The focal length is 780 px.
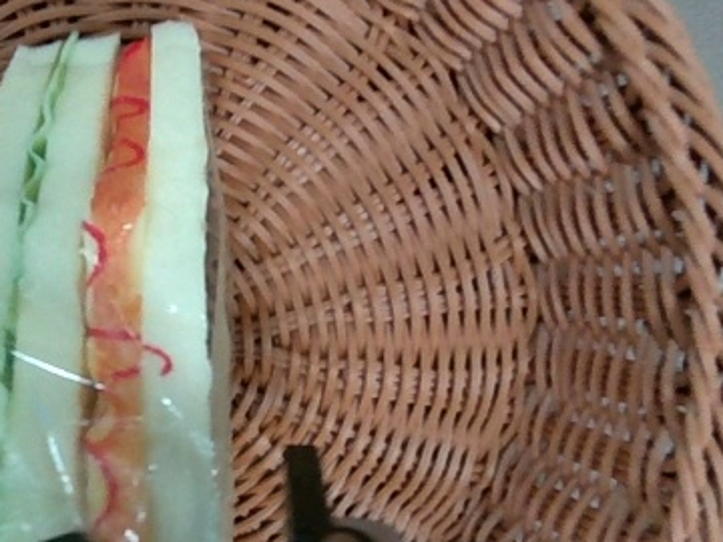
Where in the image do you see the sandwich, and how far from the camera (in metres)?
[83, 380], 0.146 metres

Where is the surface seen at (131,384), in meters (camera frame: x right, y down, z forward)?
(-0.044, 0.022, 0.147)

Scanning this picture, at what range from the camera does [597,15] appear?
17.1 cm

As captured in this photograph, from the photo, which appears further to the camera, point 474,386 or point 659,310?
point 474,386

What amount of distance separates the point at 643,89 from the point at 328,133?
0.261ft

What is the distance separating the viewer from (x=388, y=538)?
0.136m

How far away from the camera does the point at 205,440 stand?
0.148 m

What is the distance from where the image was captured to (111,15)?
0.199 meters

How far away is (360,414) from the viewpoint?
22.5cm

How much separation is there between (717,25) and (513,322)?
10.0cm

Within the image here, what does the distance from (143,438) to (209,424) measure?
13 mm

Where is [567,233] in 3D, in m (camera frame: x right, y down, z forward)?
(0.052, -0.010, 0.205)

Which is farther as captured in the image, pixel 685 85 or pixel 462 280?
pixel 462 280

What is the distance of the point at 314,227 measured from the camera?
21.7 centimetres

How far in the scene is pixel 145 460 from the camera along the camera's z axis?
0.145 m

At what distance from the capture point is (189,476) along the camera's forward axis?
0.482ft

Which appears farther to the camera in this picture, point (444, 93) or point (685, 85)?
point (444, 93)

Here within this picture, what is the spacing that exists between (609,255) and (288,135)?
0.088 meters
